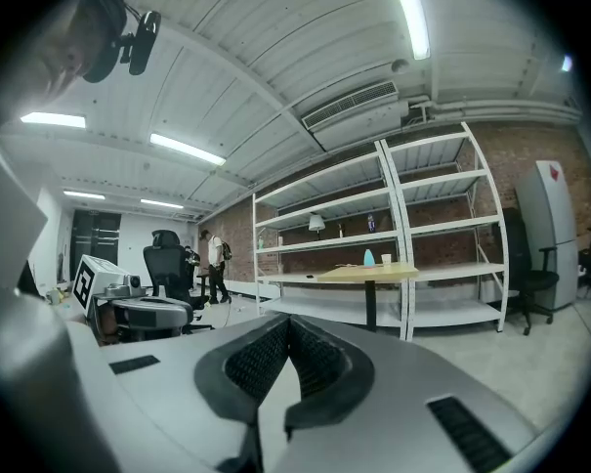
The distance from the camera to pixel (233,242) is 381.6cm.
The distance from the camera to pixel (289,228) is 271.5cm.
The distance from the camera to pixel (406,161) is 142.0cm.
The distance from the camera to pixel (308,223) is 246.6cm.
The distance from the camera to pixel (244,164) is 289.1cm.
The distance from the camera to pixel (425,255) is 147.6cm.
